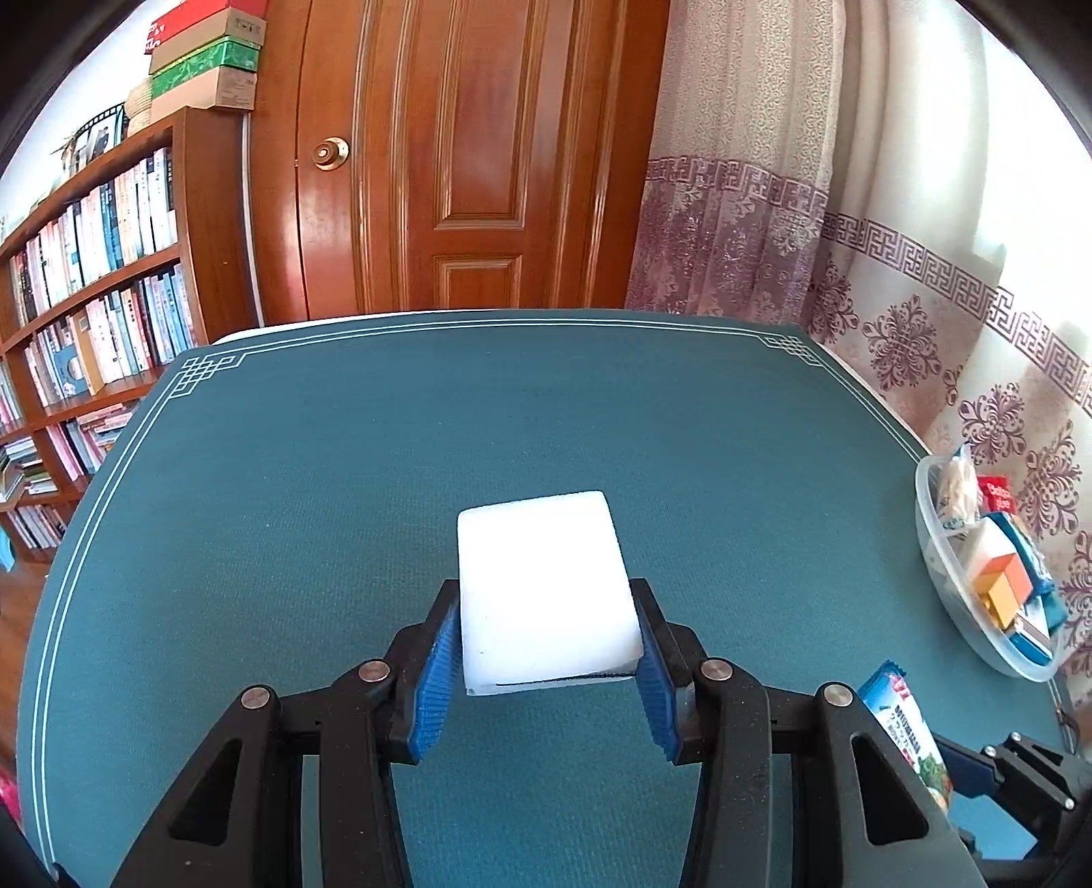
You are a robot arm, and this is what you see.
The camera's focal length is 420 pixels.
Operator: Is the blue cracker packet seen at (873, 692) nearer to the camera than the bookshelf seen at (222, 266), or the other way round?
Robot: blue cracker packet
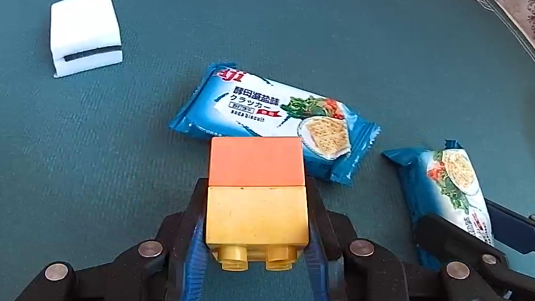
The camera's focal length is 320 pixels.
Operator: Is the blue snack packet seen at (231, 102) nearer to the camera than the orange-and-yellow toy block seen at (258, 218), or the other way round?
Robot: orange-and-yellow toy block
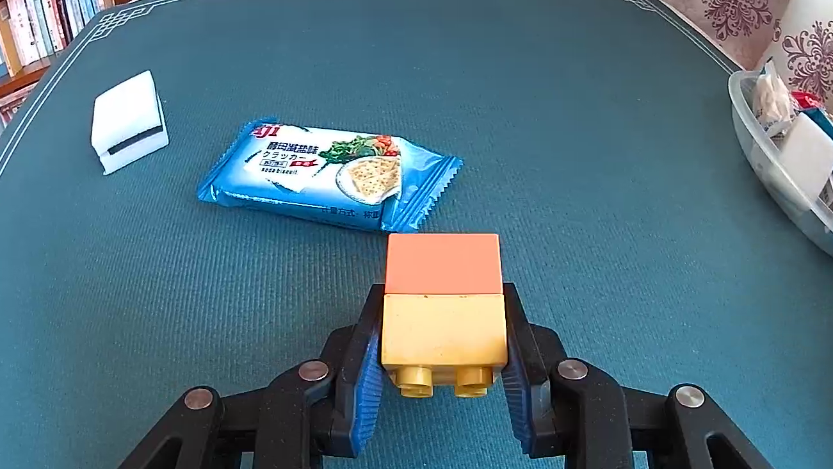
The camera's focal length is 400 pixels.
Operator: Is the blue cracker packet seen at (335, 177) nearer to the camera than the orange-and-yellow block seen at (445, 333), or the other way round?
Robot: orange-and-yellow block
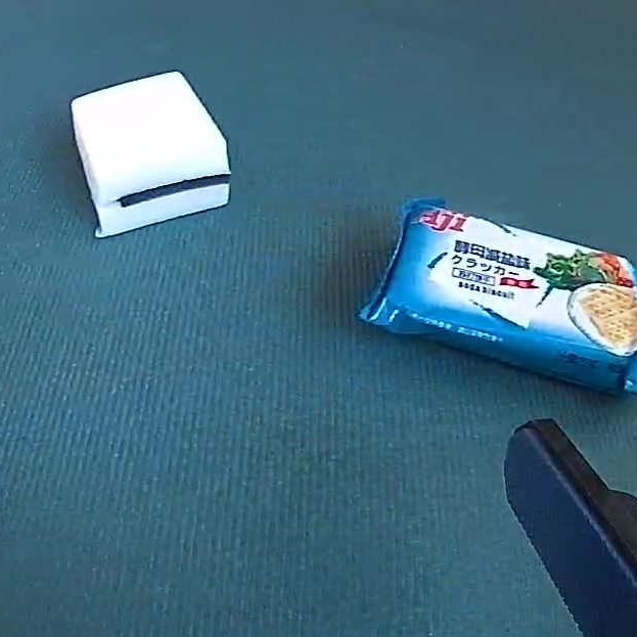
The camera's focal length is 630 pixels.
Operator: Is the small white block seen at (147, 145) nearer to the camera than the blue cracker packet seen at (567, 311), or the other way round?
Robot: blue cracker packet
